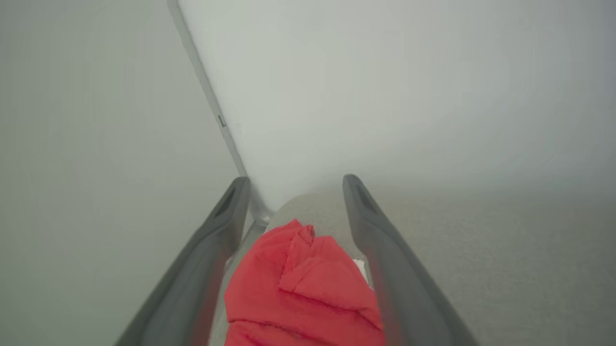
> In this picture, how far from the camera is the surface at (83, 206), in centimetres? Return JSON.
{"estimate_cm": 37.5}
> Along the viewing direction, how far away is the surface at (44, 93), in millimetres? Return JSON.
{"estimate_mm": 324}
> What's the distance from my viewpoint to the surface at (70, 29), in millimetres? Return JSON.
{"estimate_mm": 353}
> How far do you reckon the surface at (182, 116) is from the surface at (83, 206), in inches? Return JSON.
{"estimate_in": 10.5}
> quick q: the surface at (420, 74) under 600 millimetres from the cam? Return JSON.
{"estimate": true}
